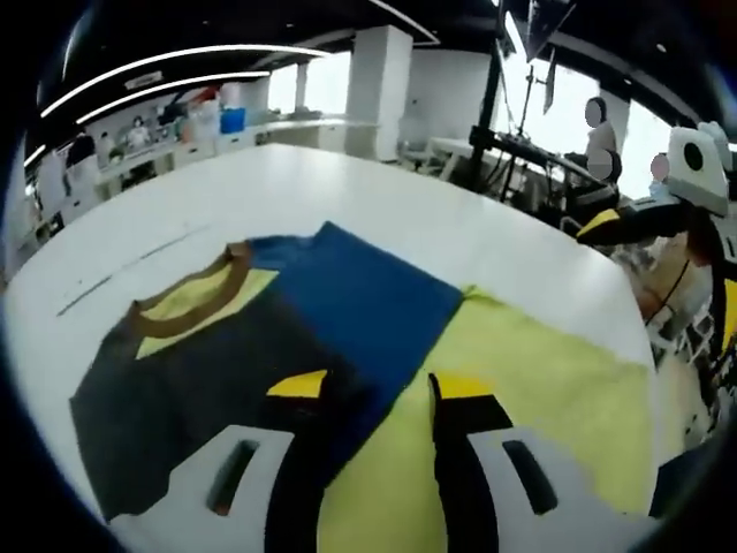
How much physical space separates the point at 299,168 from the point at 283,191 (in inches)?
6.60

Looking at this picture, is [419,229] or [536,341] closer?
[536,341]

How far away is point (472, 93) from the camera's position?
3191mm

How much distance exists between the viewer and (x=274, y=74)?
434.7 centimetres

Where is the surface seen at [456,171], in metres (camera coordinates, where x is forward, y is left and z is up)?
(1.839, -0.646, 0.833)

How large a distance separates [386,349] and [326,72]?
5.86 meters

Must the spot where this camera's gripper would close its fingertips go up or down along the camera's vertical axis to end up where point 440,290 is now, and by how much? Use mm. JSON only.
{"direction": "up", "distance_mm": 35}

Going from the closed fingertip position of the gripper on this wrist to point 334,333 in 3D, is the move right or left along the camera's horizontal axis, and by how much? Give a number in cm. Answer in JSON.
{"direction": "left", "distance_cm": 2.5}

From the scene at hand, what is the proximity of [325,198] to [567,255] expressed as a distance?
390mm

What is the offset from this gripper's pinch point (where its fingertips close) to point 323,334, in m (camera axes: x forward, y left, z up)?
(0.023, 0.033, 0.011)

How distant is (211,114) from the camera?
144.4cm

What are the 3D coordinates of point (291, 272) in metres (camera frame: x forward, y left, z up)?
(0.193, 0.072, -0.001)

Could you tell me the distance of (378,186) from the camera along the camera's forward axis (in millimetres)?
424

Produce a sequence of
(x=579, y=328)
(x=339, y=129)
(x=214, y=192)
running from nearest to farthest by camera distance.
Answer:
1. (x=579, y=328)
2. (x=214, y=192)
3. (x=339, y=129)

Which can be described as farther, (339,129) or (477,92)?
(477,92)

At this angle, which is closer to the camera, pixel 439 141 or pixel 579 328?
pixel 579 328

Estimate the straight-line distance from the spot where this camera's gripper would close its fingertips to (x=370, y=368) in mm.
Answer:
10

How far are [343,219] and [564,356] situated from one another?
10.99 inches

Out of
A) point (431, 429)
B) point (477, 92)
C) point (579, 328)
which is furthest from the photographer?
point (477, 92)

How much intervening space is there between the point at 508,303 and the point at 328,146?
2.90m

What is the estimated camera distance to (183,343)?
0.398ft

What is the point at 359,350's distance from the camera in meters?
0.14

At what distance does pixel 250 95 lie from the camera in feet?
14.27

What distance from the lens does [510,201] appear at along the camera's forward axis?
1831mm

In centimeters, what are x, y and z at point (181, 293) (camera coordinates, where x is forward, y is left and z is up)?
(15.5, 16.5, -1.8)

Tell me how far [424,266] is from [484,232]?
14.2 cm

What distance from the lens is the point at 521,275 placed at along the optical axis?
238mm
